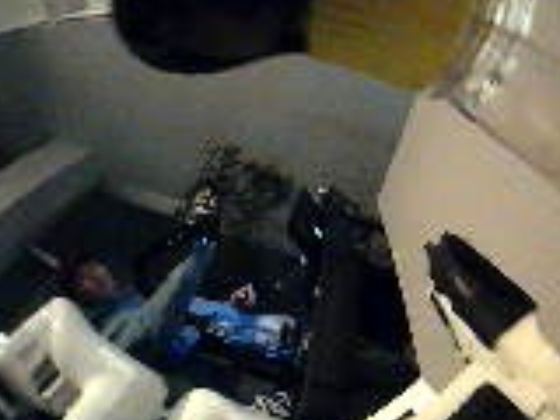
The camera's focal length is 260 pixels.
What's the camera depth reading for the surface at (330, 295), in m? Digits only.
0.62
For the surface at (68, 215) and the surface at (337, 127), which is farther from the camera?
surface at (68, 215)
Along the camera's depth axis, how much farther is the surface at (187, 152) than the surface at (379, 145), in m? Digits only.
0.55
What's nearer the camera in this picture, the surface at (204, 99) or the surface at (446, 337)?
surface at (446, 337)
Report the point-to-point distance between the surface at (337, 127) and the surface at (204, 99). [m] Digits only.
1.06
